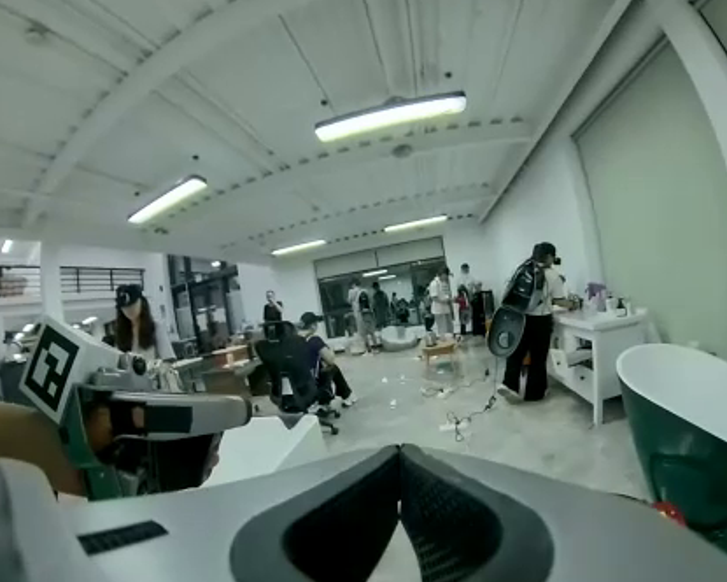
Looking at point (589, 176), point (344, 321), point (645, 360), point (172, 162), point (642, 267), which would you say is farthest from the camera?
point (344, 321)

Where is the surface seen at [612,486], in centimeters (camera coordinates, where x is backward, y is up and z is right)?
(-78.5, -99.3, 126.0)

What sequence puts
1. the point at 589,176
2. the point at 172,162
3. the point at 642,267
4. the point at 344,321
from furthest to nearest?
the point at 344,321
the point at 172,162
the point at 589,176
the point at 642,267

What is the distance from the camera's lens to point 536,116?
214.6 cm

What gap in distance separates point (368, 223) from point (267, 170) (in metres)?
2.149

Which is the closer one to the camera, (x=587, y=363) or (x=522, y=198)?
(x=587, y=363)

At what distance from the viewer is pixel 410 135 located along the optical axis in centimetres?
266.0

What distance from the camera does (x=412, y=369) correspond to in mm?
3963

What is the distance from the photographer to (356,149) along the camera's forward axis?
110.77 inches

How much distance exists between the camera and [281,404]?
223.2 cm

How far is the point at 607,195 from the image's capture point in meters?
1.730

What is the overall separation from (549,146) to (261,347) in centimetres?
357.3

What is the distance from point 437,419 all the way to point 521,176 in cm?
337.7

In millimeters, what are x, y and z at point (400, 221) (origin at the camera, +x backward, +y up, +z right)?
(-4648, 1239, 634)

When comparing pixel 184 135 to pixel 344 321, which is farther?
pixel 344 321

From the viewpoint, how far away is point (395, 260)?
488.9 centimetres

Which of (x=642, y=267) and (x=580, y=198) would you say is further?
(x=580, y=198)

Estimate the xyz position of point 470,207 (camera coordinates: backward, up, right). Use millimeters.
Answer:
(-4544, 1565, 1916)

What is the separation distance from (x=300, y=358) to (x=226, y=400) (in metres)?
2.222

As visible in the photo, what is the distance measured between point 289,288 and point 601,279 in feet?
16.442

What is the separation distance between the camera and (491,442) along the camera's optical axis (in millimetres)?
1584

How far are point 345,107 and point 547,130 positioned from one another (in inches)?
83.31

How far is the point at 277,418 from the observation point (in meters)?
1.473
